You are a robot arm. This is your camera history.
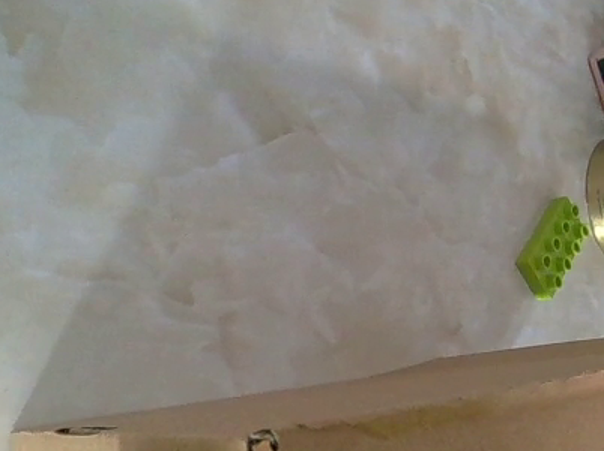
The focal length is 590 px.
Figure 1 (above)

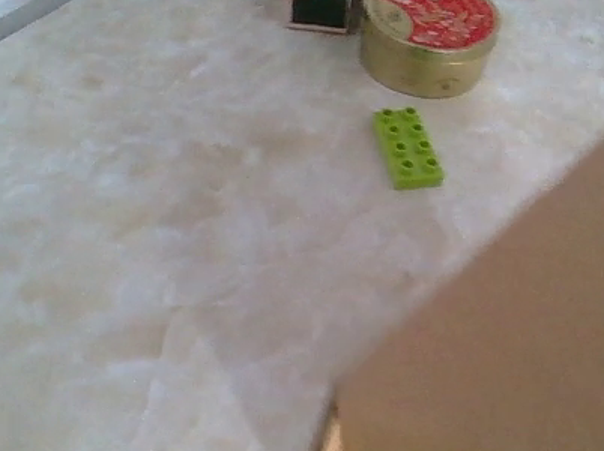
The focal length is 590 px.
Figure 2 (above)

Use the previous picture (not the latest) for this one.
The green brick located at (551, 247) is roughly 3.2 centimetres across.
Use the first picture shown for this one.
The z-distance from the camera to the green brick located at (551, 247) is 35.2 centimetres.
